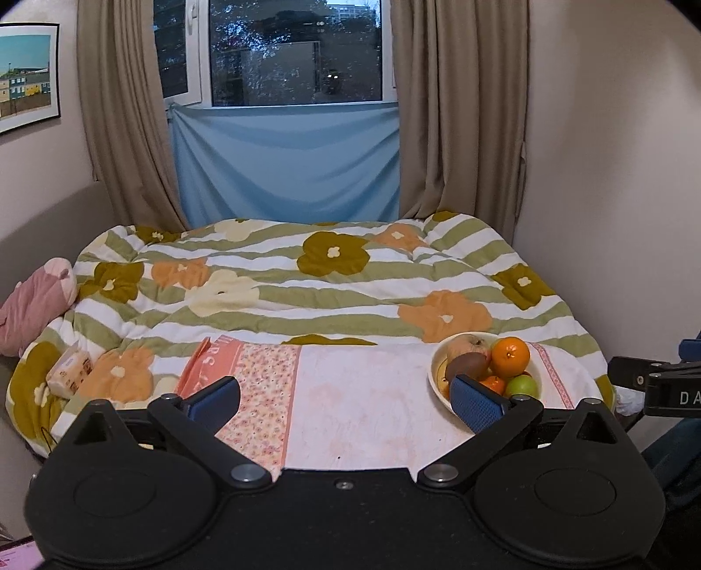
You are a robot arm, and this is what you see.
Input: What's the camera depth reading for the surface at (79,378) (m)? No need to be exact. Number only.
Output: 0.7
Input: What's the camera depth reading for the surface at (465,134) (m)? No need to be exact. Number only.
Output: 1.2
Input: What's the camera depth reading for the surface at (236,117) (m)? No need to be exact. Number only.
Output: 1.3
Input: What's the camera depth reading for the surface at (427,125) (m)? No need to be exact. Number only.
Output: 1.2
